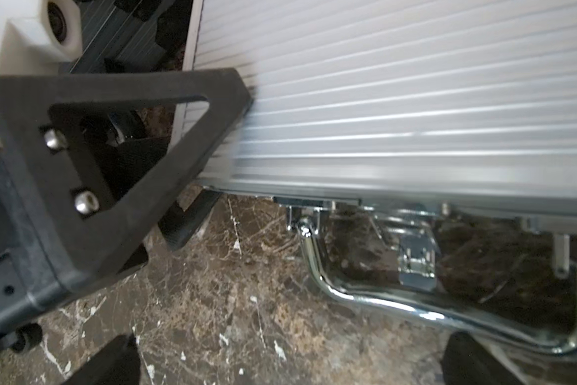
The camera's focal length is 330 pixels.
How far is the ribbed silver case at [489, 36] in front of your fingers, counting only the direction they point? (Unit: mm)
25
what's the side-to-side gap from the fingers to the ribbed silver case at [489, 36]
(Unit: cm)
right 5
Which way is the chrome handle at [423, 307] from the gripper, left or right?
right
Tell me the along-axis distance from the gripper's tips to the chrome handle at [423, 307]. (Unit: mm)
32
